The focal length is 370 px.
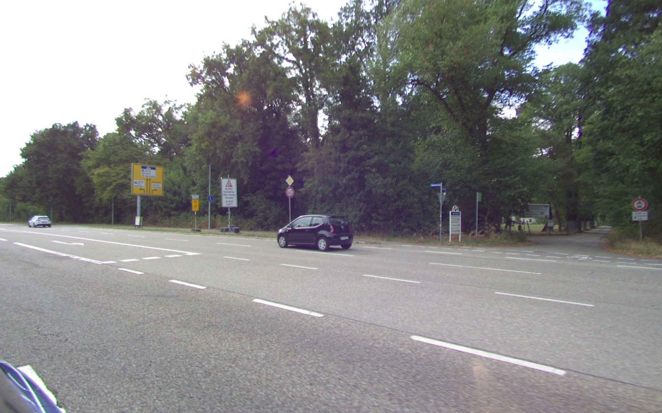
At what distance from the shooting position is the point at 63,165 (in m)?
62.4

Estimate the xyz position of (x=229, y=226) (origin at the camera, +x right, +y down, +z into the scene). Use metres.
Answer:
(-9.25, 1.78, 33.65)

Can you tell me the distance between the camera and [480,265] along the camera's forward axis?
35.3ft

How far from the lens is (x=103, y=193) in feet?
165

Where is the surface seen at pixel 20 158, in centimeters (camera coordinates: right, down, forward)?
(-5537, -835, 6493)

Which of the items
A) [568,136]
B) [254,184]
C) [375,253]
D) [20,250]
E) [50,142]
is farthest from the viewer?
[50,142]

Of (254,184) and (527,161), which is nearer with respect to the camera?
(527,161)

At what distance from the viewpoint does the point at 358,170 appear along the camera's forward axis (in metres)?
23.6

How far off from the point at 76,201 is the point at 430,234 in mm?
80664

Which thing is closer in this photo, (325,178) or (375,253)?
(375,253)

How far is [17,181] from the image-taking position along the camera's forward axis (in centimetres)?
6137

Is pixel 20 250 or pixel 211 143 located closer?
pixel 20 250

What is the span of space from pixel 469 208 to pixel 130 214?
47.5 m

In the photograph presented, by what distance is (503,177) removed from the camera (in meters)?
23.9

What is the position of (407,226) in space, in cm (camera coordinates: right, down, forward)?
(510, 127, 2448)

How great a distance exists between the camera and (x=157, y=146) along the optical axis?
5880 centimetres

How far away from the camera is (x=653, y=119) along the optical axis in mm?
15204

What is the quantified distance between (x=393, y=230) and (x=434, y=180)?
13.5 ft

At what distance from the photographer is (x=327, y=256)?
43.3ft

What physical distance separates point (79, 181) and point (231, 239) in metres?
56.1

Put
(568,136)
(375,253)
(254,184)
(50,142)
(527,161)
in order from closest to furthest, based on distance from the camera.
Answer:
(375,253)
(527,161)
(254,184)
(568,136)
(50,142)

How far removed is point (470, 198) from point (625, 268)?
14.4 meters

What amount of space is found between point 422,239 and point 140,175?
29.7 meters
